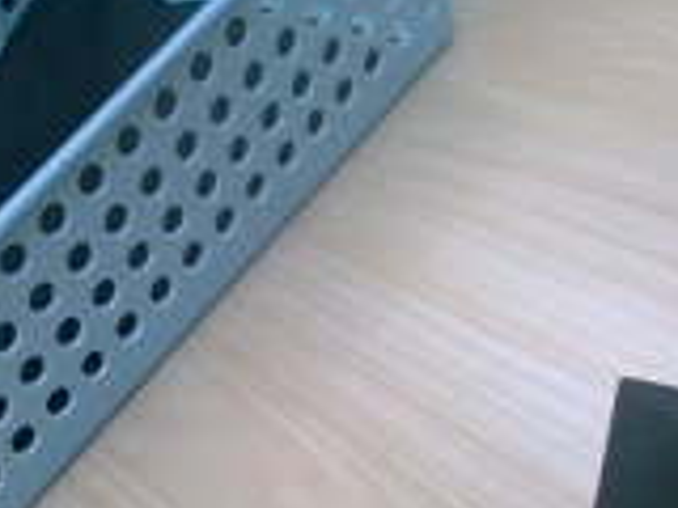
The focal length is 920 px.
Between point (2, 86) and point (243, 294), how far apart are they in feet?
0.507

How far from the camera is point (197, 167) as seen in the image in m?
0.270

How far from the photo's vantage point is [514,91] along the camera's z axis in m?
0.326

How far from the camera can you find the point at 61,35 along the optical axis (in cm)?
38.2

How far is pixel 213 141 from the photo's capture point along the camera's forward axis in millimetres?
272

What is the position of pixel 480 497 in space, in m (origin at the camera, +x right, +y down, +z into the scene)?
(0.033, 0.058, 0.228)

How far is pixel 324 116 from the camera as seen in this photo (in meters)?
0.310

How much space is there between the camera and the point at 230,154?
28.8 centimetres

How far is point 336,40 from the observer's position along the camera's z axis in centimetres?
30.3

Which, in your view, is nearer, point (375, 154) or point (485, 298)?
point (485, 298)

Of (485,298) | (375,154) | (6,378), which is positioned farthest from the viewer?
(375,154)

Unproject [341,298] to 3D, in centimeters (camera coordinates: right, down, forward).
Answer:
(0.0, 1.4, 28.5)

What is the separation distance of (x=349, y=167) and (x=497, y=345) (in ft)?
0.311

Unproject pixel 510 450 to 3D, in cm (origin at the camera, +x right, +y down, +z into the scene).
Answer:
(4.1, 4.8, 23.4)

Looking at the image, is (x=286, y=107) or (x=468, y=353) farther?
(x=286, y=107)

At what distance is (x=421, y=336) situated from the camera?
266mm

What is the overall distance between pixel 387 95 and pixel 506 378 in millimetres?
123

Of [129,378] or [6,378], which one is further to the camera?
[129,378]

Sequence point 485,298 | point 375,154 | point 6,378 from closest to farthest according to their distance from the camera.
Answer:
point 6,378, point 485,298, point 375,154

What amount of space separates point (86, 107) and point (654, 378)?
223mm

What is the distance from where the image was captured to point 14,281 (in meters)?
0.229

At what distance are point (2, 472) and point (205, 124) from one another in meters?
0.116

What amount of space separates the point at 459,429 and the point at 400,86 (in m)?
0.138
